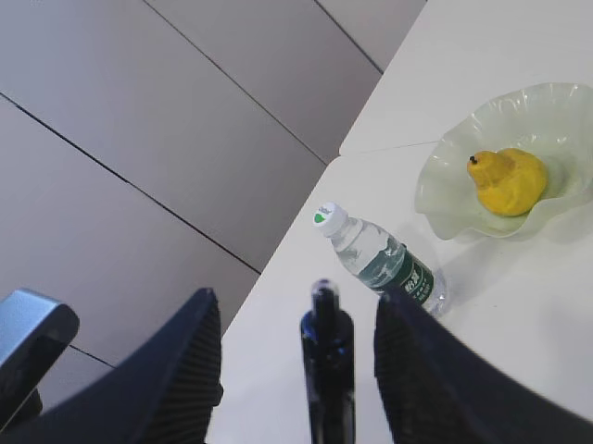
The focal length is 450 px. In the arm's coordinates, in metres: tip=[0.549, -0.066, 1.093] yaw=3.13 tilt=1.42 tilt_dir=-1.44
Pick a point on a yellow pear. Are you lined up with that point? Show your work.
Yellow pear: at (510, 176)
Where the gripper would land, going straight down: below the picture
Offset right in the picture ≈ 0.055 m
Offset up in the picture ≈ 0.315 m
Picture right, in the arm's axes = (cos(yaw), sin(yaw)) = (cos(3.13), sin(3.13)) = (-1.000, 0.012)
Picture up, in the arm's axes = (-sin(yaw), cos(yaw)) = (-0.012, -1.000)
Move = offset right × picture right + offset up × picture up = 0.055 × (-1.000, 0.012) + 0.315 × (-0.012, -1.000) = (-0.059, -0.314) m
New position = tip + move = (0.549, -0.066) + (-0.059, -0.314) = (0.490, -0.380) m
Length of the move = √((-0.059)² + (-0.314)²) = 0.319 m
Lined up (within 0.02 m)? 0.319 ≥ 0.02, so no
